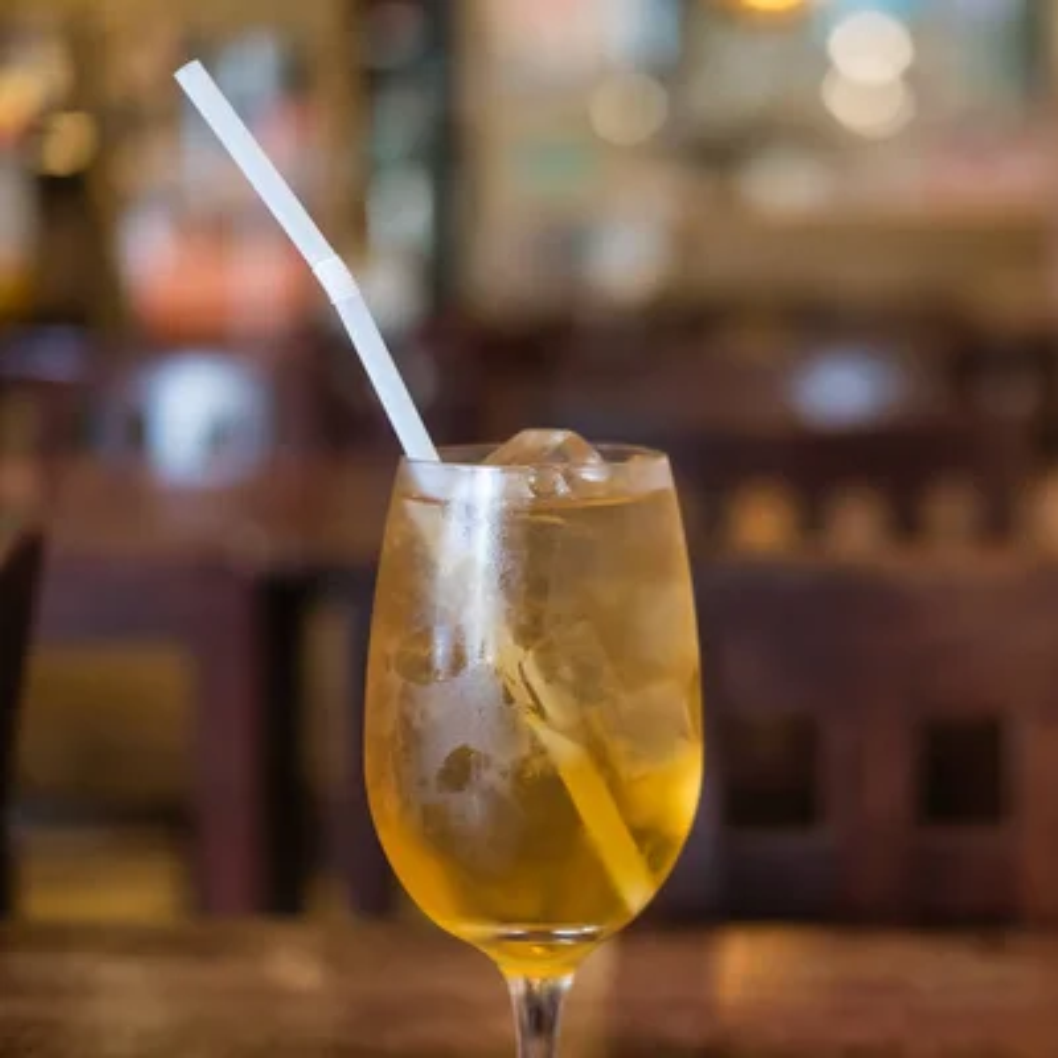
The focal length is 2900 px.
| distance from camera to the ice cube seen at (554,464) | 0.597 meters. |
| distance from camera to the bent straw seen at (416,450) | 0.607 meters. |
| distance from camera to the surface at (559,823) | 0.584 meters. |
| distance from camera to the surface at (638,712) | 0.596 meters. |
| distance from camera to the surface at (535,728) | 0.587 meters. |
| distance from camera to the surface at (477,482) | 0.591 meters. |
